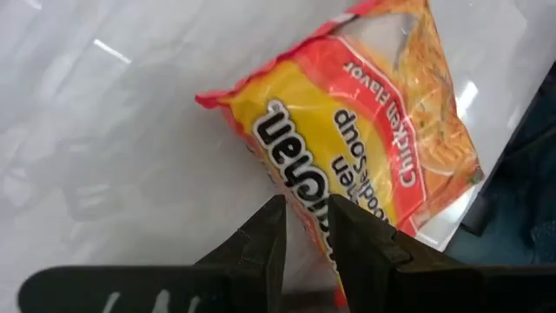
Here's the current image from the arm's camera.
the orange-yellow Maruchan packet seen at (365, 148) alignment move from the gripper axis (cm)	3 right; 2 up
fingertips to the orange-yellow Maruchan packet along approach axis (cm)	2
